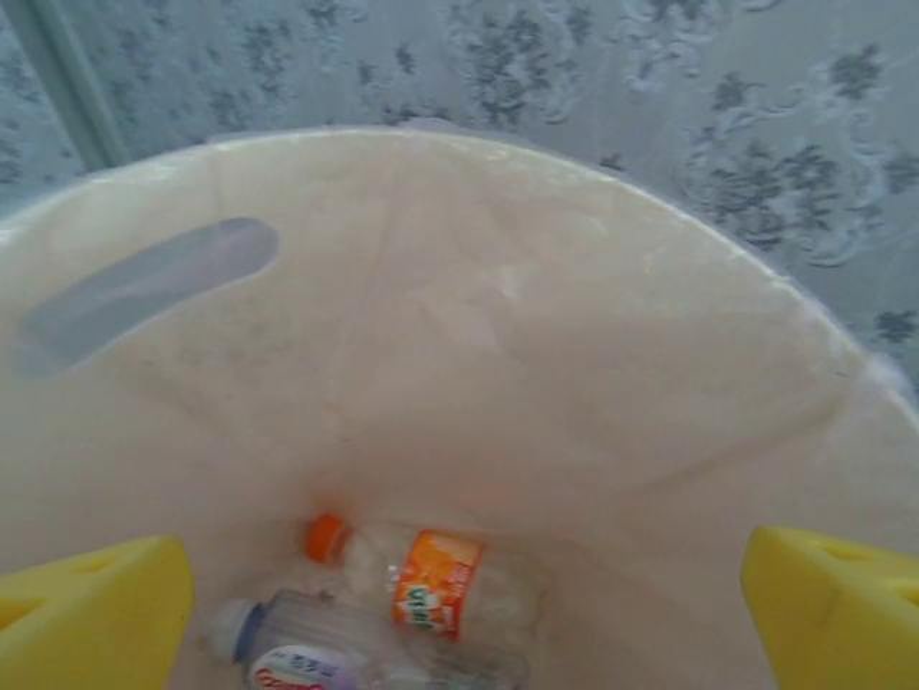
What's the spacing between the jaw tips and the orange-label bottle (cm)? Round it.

26

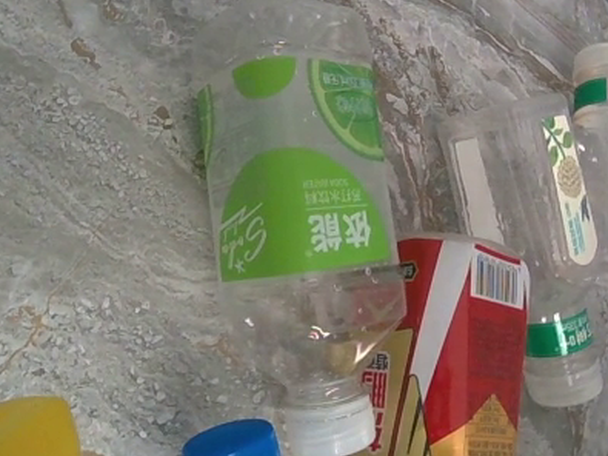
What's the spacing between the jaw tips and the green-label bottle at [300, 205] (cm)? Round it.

11

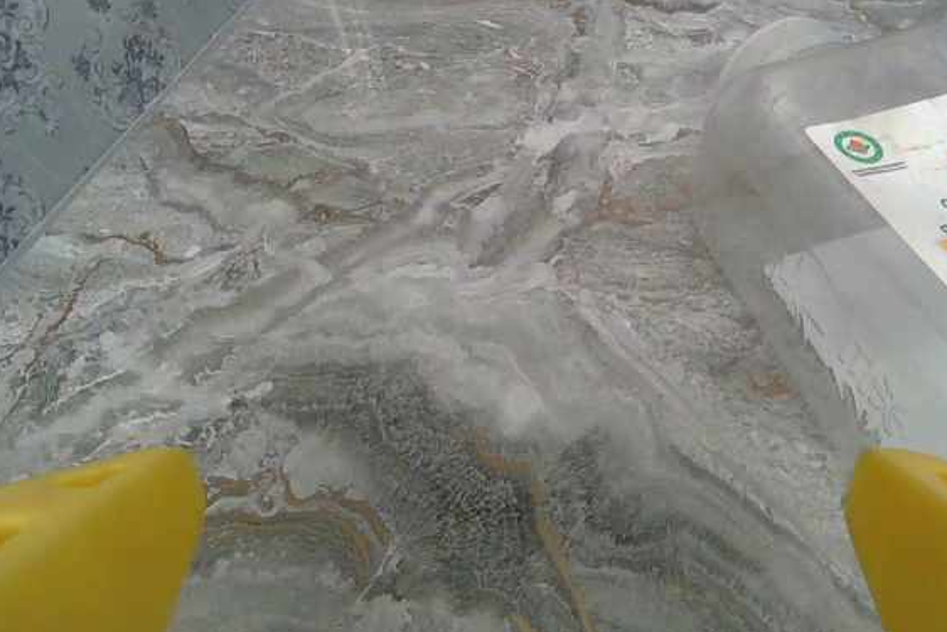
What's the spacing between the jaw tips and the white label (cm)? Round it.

10

